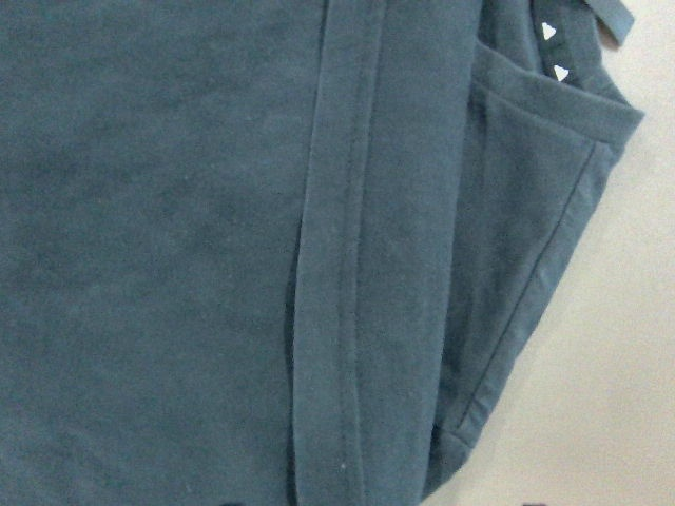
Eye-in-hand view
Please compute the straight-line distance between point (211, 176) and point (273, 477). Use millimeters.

105 mm

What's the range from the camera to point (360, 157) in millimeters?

180 mm

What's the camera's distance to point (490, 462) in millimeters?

189 mm

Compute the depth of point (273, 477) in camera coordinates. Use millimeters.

163 mm

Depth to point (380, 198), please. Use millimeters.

178 mm

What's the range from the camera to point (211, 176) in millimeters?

174 mm

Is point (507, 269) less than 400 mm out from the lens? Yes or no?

yes

